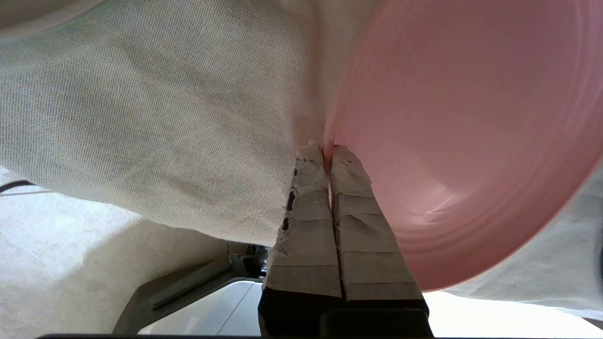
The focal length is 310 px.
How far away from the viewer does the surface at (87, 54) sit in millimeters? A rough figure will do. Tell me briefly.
Somewhere near 107 millimeters.
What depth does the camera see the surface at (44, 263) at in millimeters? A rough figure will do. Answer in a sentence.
That's 551 millimeters.
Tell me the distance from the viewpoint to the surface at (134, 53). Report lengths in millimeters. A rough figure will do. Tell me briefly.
113 millimeters, roughly.
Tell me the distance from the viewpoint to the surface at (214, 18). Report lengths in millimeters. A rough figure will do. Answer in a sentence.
Its depth is about 117 millimeters.
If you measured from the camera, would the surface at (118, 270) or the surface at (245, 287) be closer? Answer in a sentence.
That would be the surface at (245, 287).
